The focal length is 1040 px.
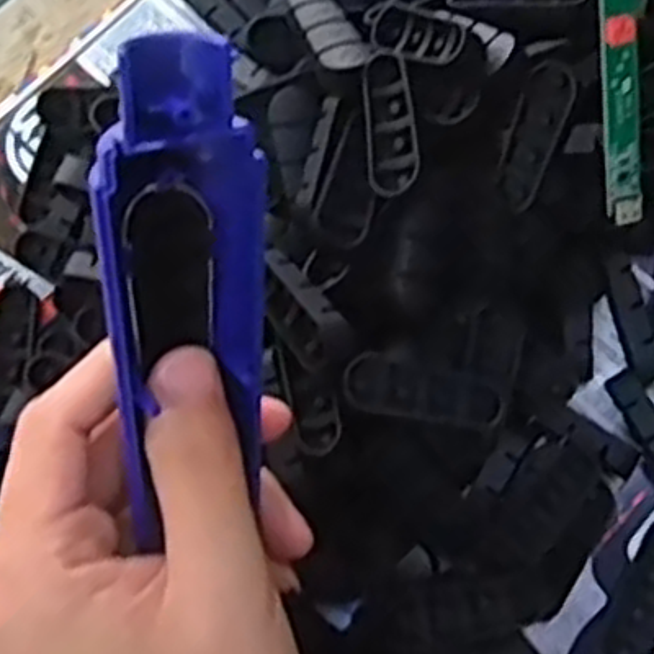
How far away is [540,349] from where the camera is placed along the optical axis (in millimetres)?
329

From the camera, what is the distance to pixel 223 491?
26.5cm

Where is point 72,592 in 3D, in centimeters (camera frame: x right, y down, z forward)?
(-5.7, 6.0, 25.5)

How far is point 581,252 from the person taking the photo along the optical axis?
33.7cm

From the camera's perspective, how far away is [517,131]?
326mm

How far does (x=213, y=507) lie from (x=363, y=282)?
92mm

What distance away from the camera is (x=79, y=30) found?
1.365ft

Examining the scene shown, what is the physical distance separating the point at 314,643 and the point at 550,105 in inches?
7.24

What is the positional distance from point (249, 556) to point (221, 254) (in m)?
0.075

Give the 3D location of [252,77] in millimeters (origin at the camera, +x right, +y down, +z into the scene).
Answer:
(-26, -88, 364)

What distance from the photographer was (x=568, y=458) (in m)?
0.337

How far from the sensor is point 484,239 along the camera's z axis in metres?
0.329

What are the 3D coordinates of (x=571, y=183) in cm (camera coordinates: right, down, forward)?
(7.9, -4.6, 32.8)

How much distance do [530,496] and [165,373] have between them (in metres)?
0.130

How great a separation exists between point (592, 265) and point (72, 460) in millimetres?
174

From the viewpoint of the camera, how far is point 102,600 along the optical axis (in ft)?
0.843

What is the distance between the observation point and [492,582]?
1.049ft
